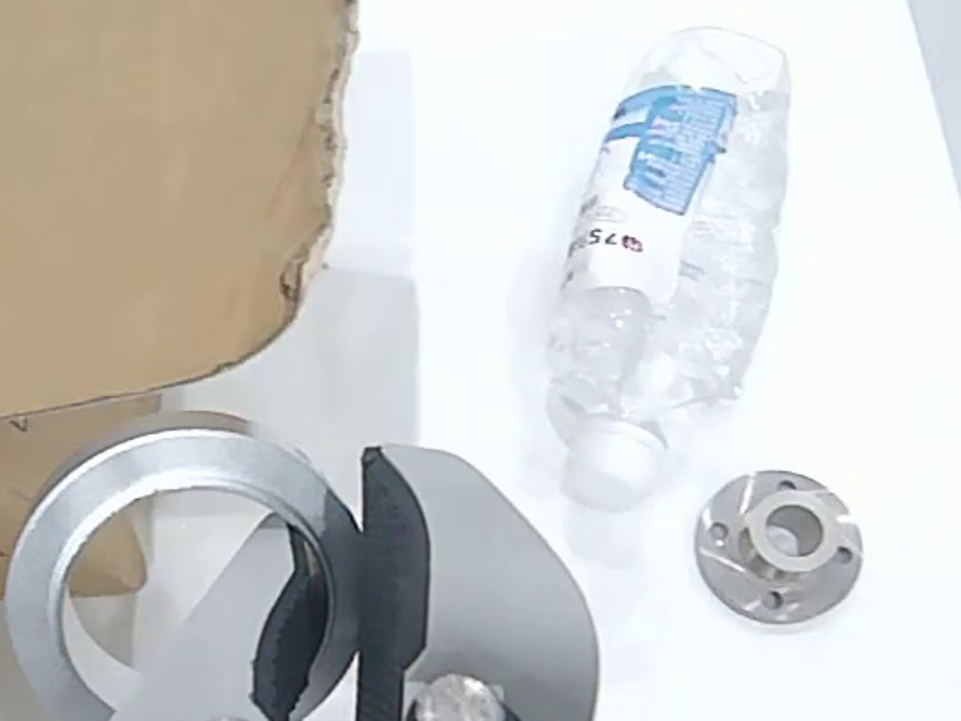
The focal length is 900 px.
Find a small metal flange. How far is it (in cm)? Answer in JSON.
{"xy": [774, 548], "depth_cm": 30.9}
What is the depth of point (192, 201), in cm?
18.6
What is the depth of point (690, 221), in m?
0.319
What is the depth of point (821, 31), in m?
0.392
